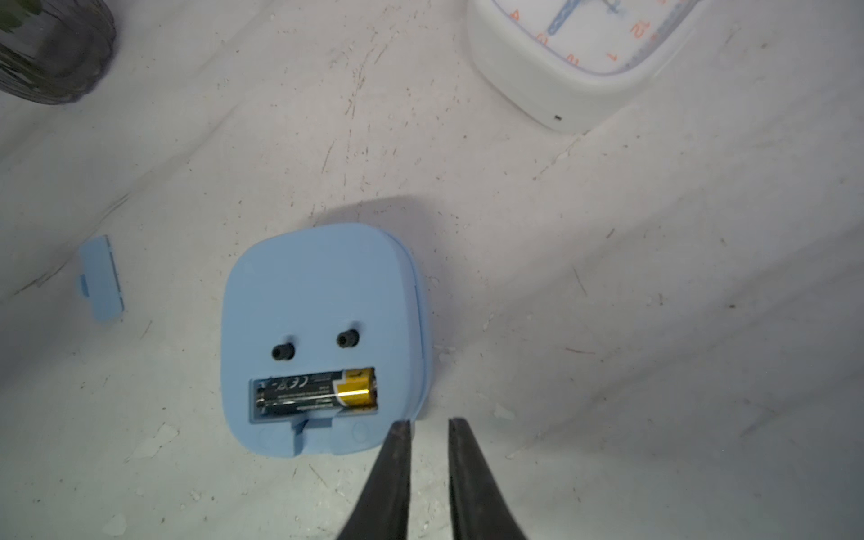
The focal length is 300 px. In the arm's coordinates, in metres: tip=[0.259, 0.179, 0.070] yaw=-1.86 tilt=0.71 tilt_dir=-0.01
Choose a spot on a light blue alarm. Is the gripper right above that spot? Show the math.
Light blue alarm: pixel (318, 299)
Going straight down, the gripper lands at: (454, 399)
Gap right in the picture: about -0.051 m
Gap up in the picture: about 0.042 m
Picture right, in the arm's axes = (cos(yaw), sin(yaw)) = (cos(-1.86), sin(-1.86)) = (-0.285, -0.958)
Picture up, in the arm's axes = (-sin(yaw), cos(yaw)) = (0.958, -0.285)
Move = gap right * picture right + gap up * picture up = -0.051 * (-0.285, -0.958) + 0.042 * (0.958, -0.285) = (0.055, 0.037) m
Target = tip + move = (0.259, 0.179) + (0.055, 0.037) = (0.314, 0.216) m
Length of the move = sqrt(0.055^2 + 0.037^2) = 0.066 m
Lined up (within 0.02 m)? 0.066 >= 0.02, so no
